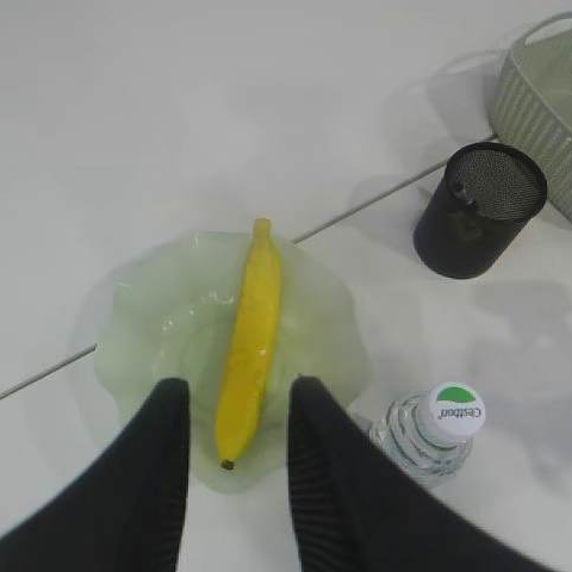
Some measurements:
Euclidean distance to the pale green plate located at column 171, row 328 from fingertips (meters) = 0.415
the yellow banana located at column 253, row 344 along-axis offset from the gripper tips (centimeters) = 33.6
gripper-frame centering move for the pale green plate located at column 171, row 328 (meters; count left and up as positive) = [0.057, -0.171]
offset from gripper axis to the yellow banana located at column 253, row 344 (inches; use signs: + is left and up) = [-0.6, -6.6]
